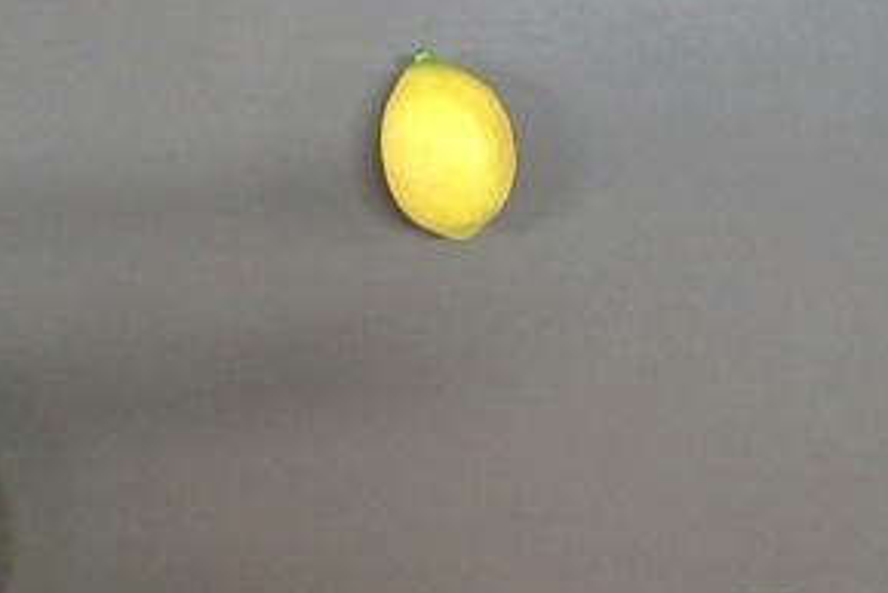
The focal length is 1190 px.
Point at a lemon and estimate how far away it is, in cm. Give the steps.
Location: (444, 127)
Edges: (413, 219), (482, 81)
Size in pixels = sqrt((482 - 413)^2 + (219 - 81)^2) = 154 px
Real size: about 7.4 cm
Distance = focal length * real size / size in pixels = 1190 * 7.4 / 154 = 57.2 cm
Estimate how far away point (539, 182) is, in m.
0.612
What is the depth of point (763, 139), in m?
0.607
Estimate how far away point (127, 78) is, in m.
0.604
